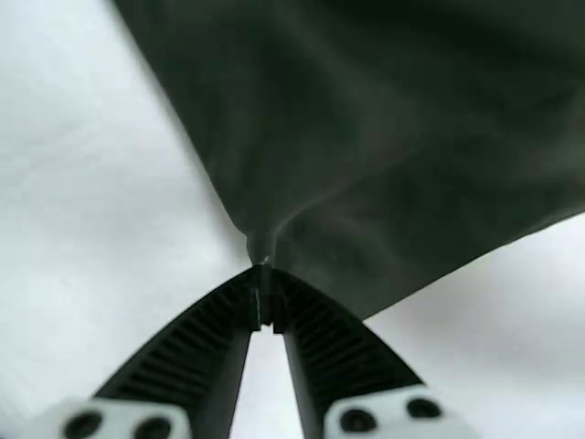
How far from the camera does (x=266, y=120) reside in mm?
144

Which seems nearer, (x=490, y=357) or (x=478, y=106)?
(x=478, y=106)

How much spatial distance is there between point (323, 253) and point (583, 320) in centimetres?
12.5

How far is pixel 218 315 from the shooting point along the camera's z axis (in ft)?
0.346

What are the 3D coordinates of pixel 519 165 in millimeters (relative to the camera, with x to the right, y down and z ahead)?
(83, -20, 151)

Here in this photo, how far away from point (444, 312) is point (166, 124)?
140mm

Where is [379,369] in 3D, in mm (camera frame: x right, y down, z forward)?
(18, 32, 88)

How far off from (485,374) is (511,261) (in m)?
0.063

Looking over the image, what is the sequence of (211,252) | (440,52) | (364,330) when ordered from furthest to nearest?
(211,252), (440,52), (364,330)

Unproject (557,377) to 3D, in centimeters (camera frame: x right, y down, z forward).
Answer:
(12.8, 7.7, 20.0)

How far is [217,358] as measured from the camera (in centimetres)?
9.2

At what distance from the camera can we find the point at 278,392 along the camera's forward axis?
0.666ft

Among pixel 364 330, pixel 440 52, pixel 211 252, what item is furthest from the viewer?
pixel 211 252

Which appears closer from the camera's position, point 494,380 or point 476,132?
point 476,132

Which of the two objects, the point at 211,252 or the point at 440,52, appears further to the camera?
the point at 211,252

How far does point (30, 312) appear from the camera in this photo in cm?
18.1

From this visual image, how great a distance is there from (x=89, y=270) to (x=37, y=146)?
2.08 inches

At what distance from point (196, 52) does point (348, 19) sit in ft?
0.163

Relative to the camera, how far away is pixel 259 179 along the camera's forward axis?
15.1cm

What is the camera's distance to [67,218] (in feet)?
0.532

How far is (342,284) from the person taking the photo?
17.1 centimetres

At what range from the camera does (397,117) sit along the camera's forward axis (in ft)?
0.478
